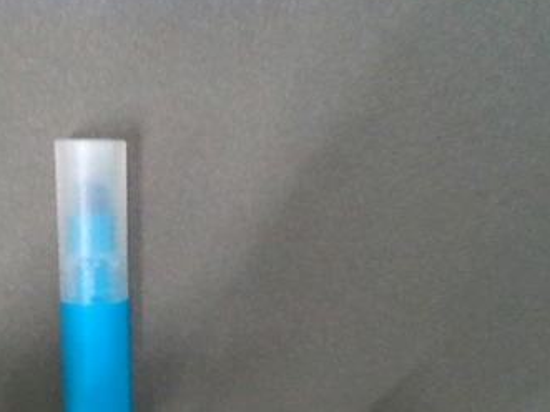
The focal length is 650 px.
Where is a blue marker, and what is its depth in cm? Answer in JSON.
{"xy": [88, 165], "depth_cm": 13.4}
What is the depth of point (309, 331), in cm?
15.2
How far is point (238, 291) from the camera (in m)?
0.150
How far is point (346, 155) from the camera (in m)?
0.146
